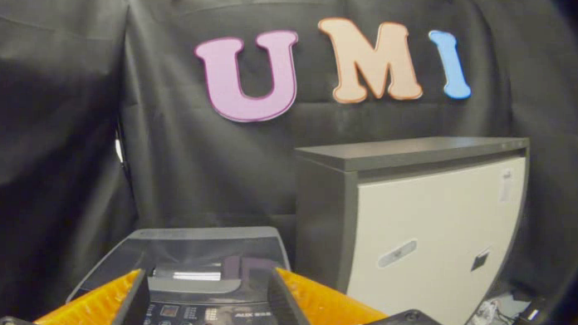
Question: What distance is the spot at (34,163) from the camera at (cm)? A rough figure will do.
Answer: 22

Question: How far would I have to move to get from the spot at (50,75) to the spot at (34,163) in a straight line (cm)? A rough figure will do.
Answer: 13

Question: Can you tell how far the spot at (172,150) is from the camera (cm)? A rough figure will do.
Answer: 32

